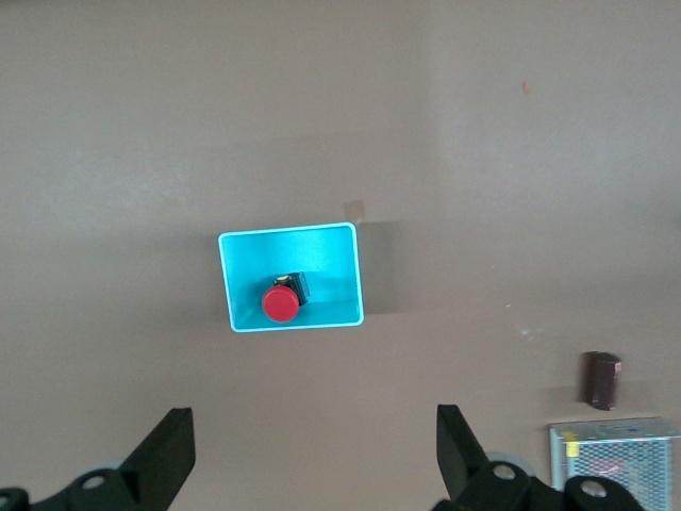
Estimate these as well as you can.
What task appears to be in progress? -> Possibly sorting or picking up objects
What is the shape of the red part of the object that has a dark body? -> Round, like a disc
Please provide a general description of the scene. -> A bright blue open container holding a red round-topped object with a dark body rests on a plain greyish-beige surface. A dark, cylindrical-looking object and a metal case with a perforated panel are at the lower right. Two black gripper fingers extend into view from the bottom edge.
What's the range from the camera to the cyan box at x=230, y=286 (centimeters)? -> around 44.4 cm
